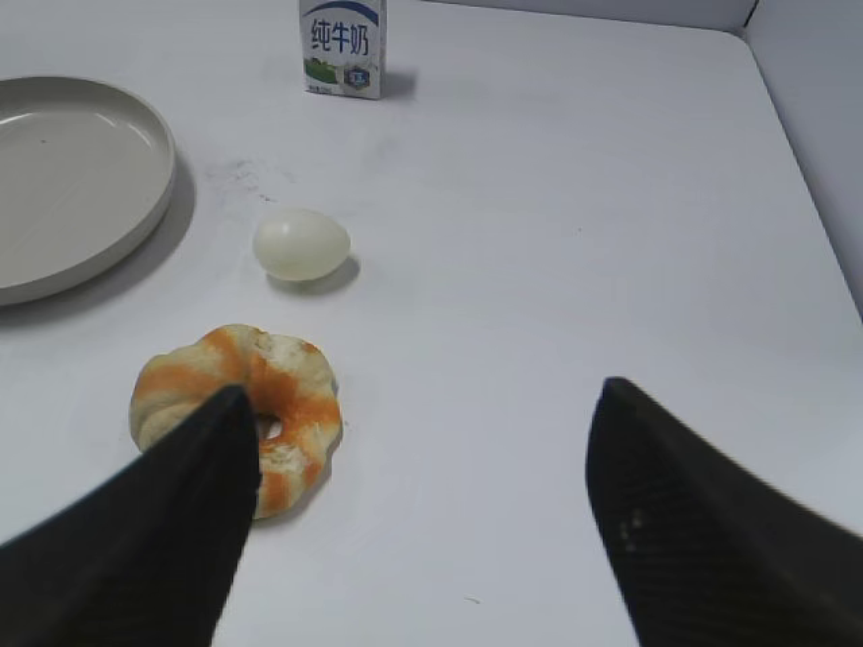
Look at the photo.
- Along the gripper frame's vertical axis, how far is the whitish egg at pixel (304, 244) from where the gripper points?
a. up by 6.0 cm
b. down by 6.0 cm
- b.
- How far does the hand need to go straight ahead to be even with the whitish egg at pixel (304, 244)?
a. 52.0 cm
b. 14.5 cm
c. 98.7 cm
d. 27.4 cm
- d.
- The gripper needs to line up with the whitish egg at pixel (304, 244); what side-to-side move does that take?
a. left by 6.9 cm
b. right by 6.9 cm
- a.
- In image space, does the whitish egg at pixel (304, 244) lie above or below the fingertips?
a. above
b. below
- a.
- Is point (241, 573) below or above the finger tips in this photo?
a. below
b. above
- a.
